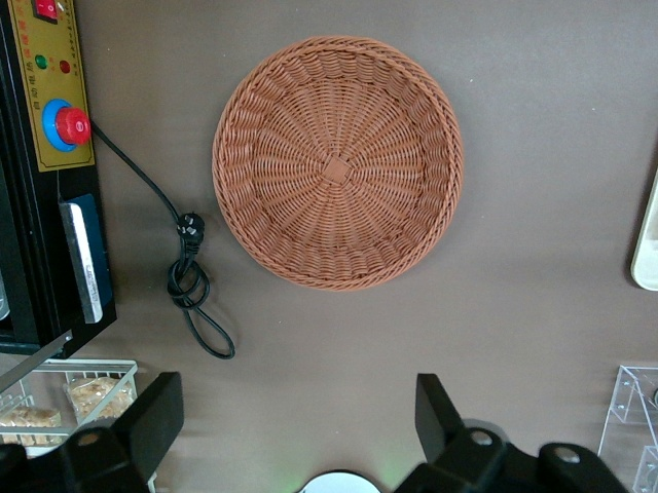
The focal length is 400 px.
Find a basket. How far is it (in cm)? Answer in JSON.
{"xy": [336, 148], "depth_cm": 49.0}
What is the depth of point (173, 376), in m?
0.14
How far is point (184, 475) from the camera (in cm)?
68.6
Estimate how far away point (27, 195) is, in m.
0.42
